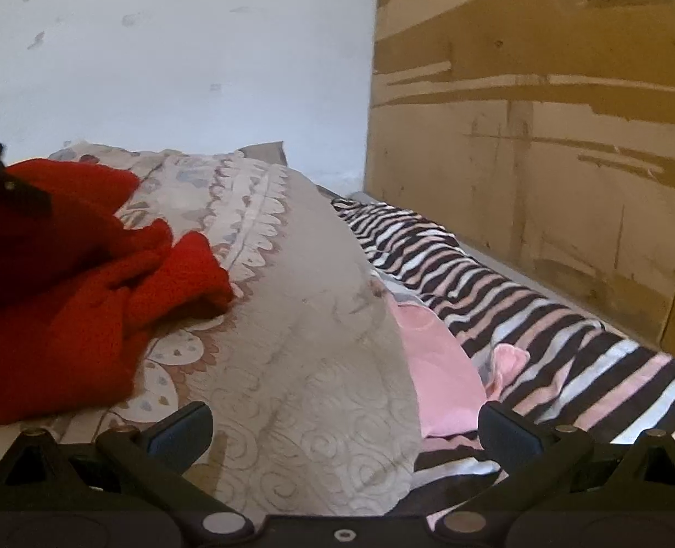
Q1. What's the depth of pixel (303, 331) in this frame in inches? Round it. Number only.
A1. 11

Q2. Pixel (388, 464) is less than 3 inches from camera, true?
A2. no

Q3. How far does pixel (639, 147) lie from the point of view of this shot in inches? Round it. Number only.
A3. 18

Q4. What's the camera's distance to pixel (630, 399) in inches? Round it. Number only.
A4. 9

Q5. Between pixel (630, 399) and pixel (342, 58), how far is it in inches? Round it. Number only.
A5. 61

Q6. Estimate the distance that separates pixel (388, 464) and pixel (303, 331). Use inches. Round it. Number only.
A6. 5

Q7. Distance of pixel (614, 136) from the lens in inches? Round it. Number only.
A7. 19

